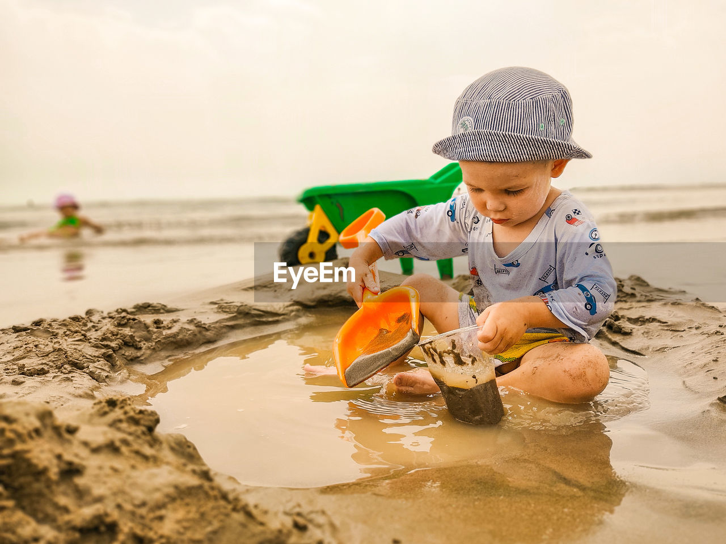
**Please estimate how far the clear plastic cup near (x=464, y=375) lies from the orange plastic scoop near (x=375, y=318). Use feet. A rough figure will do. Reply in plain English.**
Straight line: 1 foot.

